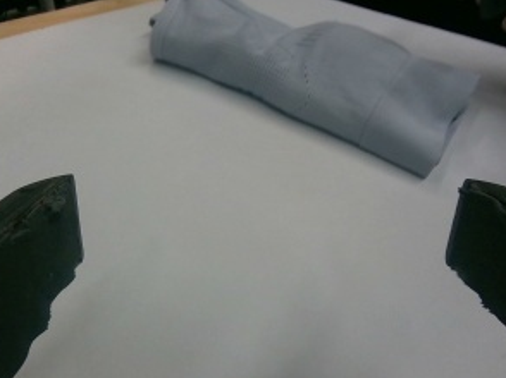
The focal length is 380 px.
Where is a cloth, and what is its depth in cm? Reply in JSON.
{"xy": [336, 76], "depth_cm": 29.1}
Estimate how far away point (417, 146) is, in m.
0.268
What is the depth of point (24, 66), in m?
0.348
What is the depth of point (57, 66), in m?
0.353
